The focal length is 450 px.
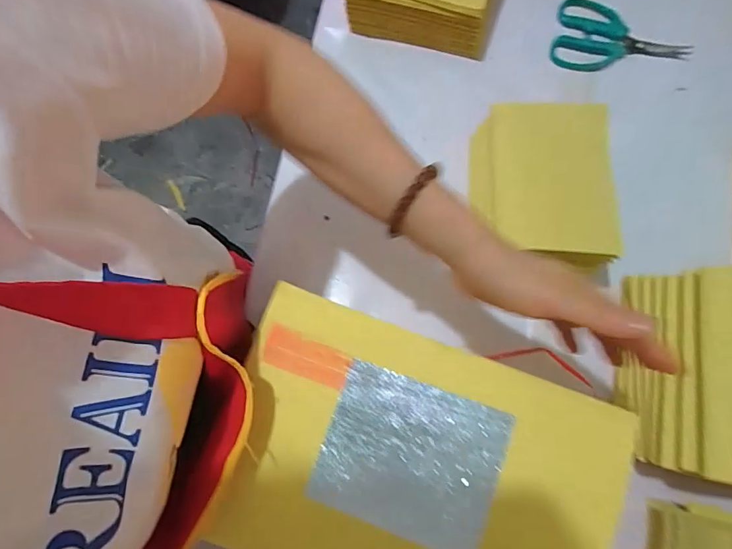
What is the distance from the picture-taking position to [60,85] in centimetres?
15.4

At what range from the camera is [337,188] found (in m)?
0.33

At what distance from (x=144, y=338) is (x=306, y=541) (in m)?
0.15

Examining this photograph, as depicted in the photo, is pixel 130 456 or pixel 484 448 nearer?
pixel 130 456

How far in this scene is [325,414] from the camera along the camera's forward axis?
0.28 meters

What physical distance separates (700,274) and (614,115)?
10.16 inches

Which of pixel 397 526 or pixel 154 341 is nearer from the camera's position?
pixel 154 341

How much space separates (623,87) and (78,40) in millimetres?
576

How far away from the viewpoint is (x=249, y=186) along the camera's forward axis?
4.822 ft

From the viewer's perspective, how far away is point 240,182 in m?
1.46

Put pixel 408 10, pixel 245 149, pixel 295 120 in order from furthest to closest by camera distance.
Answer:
pixel 245 149 → pixel 408 10 → pixel 295 120

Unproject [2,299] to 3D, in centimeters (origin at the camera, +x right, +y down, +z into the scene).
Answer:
(-12.2, 0.9, 14.6)

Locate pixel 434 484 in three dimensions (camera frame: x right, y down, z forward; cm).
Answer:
(4.1, 12.7, 26.5)

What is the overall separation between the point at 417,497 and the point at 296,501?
0.238 ft

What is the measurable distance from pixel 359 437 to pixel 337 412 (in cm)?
2.0

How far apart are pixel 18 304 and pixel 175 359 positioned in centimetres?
7.1

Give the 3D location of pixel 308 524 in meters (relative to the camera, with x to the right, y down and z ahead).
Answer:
(-0.034, 0.147, 0.255)

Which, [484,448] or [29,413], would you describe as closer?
[29,413]

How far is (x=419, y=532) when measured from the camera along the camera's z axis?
25.8 centimetres

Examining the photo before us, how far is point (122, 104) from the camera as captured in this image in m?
0.19

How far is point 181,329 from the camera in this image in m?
0.21

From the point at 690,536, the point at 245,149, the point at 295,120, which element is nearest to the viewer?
the point at 295,120

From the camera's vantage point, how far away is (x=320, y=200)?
53.6 cm
